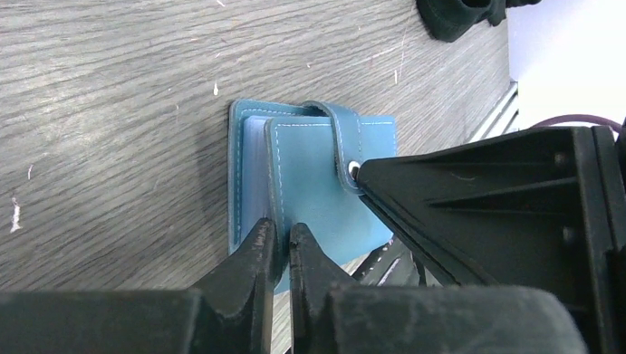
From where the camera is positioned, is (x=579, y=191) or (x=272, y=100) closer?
(x=579, y=191)

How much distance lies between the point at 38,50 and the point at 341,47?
15.1 cm

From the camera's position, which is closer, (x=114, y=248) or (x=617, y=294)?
(x=617, y=294)

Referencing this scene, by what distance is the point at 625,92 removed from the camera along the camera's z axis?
0.537 metres

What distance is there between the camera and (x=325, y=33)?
0.203 m

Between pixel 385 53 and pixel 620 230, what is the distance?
0.179 metres

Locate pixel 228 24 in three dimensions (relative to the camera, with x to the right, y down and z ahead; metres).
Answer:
(-0.033, -0.059, 0.151)

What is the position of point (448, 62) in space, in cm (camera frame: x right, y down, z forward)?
(11.9, -10.1, 35.5)

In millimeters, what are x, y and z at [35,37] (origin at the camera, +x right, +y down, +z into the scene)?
(-73, -37, 98)

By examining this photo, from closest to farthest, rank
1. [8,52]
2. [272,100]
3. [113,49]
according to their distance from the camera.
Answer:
[8,52]
[113,49]
[272,100]

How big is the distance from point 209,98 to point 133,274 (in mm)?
68

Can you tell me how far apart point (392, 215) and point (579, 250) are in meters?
0.061

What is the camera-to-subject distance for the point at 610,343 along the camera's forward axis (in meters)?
0.090

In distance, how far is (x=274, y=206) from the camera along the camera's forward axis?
136mm

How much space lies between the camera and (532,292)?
3.6 centimetres

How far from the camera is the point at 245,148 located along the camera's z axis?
0.146 m

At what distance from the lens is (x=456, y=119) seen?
37.9cm

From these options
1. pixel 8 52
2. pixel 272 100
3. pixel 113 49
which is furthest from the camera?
pixel 272 100

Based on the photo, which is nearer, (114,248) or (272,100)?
(114,248)

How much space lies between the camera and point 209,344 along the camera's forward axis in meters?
0.044

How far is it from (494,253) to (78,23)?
0.468 ft

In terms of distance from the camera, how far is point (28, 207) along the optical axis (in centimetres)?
9.8

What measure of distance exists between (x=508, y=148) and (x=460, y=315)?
12.6 centimetres
